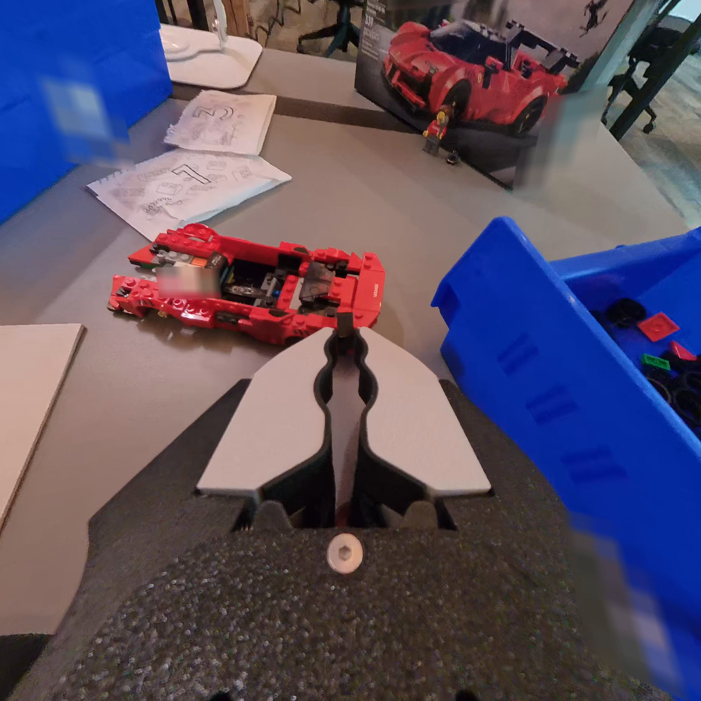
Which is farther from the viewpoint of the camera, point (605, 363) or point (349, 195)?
point (349, 195)

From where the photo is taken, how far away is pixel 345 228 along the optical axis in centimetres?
25.1

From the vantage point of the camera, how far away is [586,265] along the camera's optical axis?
18.1cm

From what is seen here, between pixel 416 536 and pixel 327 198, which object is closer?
pixel 416 536

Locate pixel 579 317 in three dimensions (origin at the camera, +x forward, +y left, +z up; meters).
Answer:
(0.091, -0.071, 0.010)

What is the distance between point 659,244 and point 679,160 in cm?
289.9

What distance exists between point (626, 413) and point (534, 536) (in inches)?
2.28

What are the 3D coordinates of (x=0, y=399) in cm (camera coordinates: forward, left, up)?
(15.1, 18.0, -2.5)

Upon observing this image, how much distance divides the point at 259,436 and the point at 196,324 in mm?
123

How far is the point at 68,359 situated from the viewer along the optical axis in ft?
0.54

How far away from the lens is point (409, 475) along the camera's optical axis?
66 mm

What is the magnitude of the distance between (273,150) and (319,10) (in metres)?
3.74

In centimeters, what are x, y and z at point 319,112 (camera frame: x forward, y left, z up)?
(35.0, 3.7, 28.3)

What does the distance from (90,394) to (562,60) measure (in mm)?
404

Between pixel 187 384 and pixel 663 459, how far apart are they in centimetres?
19.9

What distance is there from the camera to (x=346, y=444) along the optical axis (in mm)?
162

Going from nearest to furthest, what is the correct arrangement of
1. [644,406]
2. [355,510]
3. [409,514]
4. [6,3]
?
1. [409,514]
2. [644,406]
3. [355,510]
4. [6,3]

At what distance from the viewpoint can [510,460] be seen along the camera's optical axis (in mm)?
69

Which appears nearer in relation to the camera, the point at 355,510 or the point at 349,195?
the point at 355,510

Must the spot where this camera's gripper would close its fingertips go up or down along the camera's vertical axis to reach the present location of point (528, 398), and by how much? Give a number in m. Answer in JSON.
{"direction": "down", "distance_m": 0.030}

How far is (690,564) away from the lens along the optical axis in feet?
0.26

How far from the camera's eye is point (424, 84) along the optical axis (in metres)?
0.32

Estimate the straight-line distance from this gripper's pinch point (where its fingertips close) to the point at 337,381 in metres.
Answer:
0.05

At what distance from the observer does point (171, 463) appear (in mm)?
68

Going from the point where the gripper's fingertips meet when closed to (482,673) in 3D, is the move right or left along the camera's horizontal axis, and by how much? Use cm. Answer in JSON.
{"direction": "right", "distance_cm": 1.9}

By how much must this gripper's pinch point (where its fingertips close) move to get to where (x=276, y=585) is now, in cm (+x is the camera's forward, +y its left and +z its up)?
(-9.8, 1.0, -4.6)

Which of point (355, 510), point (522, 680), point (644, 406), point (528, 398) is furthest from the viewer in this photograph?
point (355, 510)
